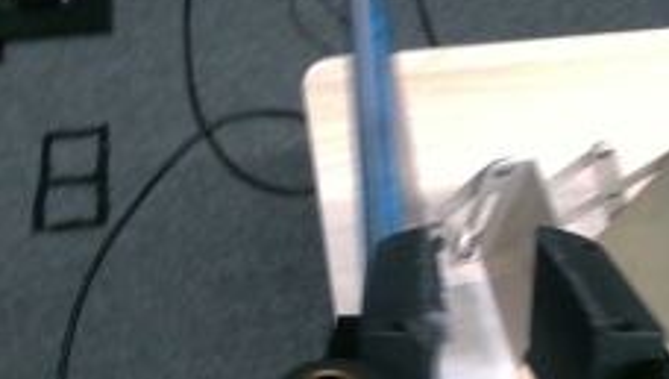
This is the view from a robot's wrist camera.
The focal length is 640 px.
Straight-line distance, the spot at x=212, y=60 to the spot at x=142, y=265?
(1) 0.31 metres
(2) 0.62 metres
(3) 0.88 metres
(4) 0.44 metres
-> (4)
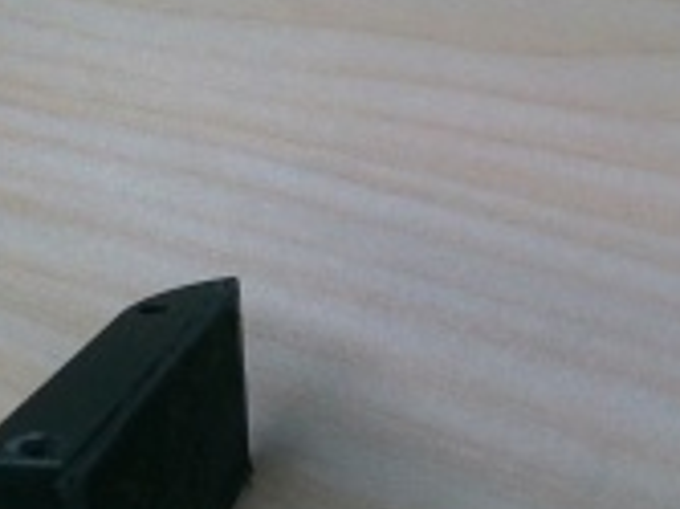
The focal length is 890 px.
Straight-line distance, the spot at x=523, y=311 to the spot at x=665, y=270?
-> 0.02 metres.
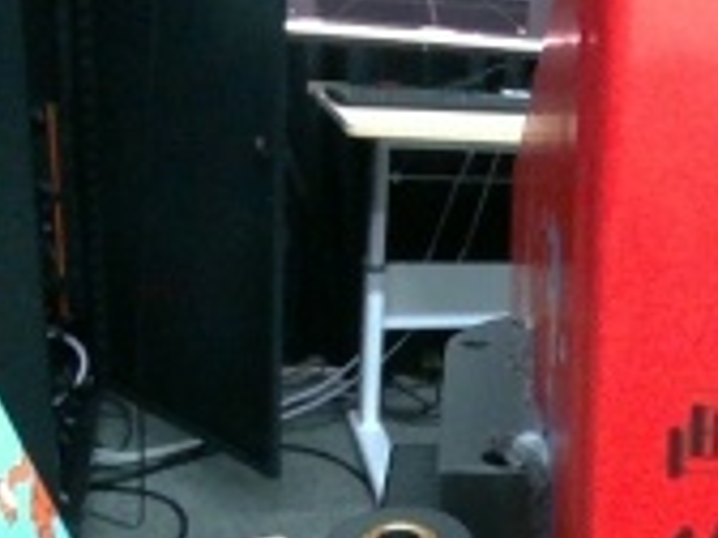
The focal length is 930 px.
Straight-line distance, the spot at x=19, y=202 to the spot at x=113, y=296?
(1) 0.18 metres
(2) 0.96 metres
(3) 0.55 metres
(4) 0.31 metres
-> (3)
